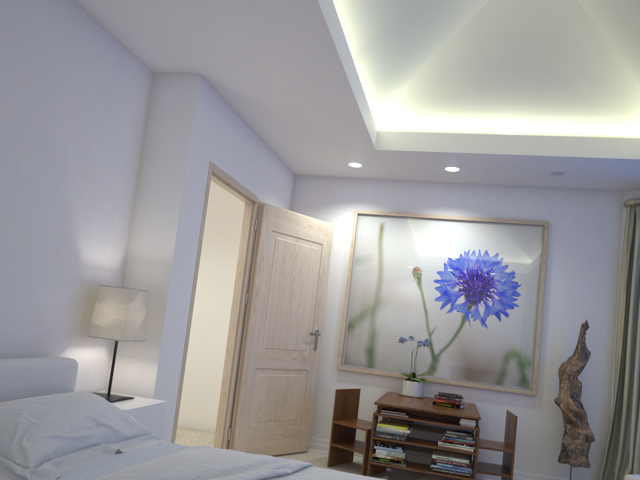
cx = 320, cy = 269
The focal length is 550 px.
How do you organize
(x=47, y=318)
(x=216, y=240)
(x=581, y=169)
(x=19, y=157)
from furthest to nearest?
(x=216, y=240), (x=581, y=169), (x=47, y=318), (x=19, y=157)

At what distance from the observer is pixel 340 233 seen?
514cm

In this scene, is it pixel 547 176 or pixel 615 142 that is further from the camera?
pixel 547 176

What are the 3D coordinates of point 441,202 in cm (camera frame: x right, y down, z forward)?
(109, -61, 496)

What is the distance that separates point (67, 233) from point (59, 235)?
0.18ft

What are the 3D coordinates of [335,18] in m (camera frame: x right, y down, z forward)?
(0.08, -1.25, 2.74)

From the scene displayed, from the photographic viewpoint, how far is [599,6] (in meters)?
3.30

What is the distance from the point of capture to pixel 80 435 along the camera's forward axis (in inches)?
82.8

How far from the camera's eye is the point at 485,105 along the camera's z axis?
13.4 ft

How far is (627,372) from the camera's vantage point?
430 centimetres

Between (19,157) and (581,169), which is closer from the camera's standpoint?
(19,157)

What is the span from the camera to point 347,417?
15.0ft

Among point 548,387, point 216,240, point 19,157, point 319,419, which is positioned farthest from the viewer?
point 216,240

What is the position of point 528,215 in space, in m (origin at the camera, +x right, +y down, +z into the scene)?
(1.80, -0.46, 4.78)

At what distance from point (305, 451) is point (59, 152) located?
327 cm

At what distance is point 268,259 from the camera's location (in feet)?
14.6

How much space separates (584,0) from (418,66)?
1.07 m

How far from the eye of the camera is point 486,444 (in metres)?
4.18

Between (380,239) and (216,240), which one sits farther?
(216,240)

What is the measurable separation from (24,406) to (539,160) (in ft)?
12.0

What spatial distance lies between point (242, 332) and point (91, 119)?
2.02 meters

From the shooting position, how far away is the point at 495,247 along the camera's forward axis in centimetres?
480

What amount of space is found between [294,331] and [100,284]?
1.96 m
